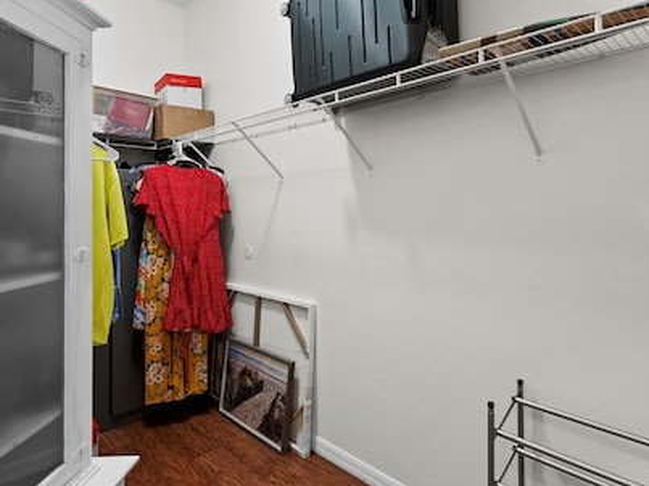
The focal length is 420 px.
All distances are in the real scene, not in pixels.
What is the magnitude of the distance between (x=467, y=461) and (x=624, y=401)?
2.02 ft

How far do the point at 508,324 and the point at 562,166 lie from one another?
0.56 metres

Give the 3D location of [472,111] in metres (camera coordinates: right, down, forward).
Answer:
(0.54, -0.48, 1.44)

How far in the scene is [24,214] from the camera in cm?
114

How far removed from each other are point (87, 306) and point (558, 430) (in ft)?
4.80

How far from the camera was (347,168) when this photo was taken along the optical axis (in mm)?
1933

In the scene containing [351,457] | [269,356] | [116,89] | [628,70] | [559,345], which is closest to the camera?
[628,70]

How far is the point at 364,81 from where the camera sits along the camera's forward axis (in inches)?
57.9

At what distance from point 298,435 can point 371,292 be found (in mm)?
864

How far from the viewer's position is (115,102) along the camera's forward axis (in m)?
2.59

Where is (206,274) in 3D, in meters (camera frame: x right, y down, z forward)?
(-0.66, 0.17, 2.58)

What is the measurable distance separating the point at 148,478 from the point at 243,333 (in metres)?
0.81

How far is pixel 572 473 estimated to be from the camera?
46.0 inches

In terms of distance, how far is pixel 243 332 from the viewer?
263cm

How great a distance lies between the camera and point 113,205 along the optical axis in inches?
76.8

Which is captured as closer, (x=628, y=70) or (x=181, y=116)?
(x=628, y=70)

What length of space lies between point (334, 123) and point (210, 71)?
54.3 inches

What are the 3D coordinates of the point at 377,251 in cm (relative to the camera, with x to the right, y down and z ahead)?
(24, 3, 183)

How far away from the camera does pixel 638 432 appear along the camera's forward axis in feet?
3.72

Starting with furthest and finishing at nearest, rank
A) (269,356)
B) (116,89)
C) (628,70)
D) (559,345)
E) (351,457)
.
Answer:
(116,89) > (269,356) > (351,457) > (559,345) > (628,70)

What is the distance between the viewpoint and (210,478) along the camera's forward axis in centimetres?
207

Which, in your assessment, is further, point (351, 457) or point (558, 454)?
point (351, 457)

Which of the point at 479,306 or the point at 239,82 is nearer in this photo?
the point at 479,306
